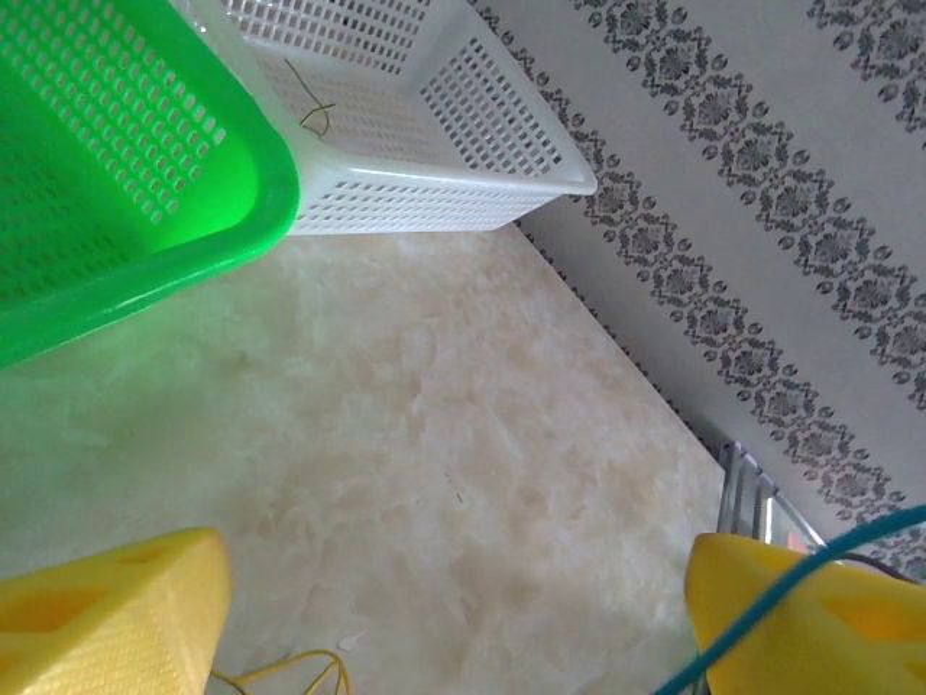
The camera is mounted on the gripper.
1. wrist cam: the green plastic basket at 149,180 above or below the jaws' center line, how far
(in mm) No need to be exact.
24 millimeters up
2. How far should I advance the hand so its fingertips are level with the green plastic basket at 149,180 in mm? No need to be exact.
~232 millimeters
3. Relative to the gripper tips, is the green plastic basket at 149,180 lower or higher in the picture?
higher
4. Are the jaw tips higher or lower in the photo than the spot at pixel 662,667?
higher
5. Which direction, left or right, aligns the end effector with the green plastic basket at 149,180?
left
